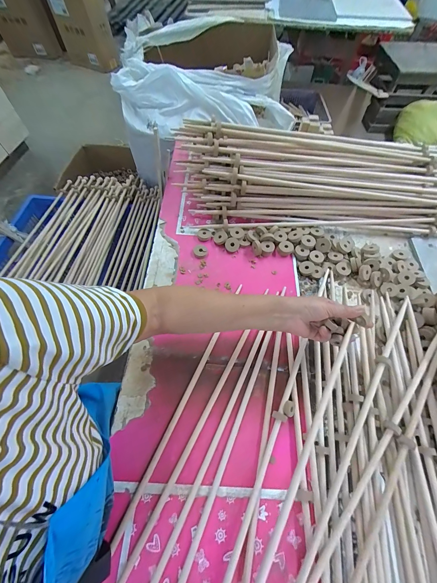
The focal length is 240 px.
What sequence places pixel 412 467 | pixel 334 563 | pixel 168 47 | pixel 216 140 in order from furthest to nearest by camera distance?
pixel 168 47
pixel 216 140
pixel 412 467
pixel 334 563

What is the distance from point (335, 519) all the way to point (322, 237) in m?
0.54

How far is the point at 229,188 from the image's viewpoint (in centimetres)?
57.1

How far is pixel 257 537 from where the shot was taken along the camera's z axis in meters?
0.35

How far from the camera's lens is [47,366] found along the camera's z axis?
0.21m

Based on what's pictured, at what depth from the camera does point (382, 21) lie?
3.638 feet

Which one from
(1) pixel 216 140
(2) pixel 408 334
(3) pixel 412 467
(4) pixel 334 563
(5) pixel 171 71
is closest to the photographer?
(4) pixel 334 563

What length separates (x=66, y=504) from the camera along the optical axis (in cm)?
21.0

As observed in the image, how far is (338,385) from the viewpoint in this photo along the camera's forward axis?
1.439 feet

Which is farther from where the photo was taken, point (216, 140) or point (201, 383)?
point (216, 140)

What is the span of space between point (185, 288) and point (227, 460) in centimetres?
29.6

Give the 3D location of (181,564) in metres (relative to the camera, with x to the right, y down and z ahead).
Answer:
(-0.053, 0.389, 0.335)

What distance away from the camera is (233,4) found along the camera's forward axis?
1154 millimetres

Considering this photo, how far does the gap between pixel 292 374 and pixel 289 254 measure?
0.919 feet

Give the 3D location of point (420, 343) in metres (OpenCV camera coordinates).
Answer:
(0.399, 0.103, 0.466)

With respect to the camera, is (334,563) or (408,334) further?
(408,334)

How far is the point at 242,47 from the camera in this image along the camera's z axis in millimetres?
966

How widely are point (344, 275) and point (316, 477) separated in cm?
40.7

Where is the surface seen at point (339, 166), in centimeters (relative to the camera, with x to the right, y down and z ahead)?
(31.2, -32.2, 60.6)

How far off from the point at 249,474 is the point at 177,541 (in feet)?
0.45

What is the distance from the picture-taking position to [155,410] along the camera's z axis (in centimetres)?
42.2

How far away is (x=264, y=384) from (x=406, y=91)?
7.599ft

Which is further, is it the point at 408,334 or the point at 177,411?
the point at 408,334
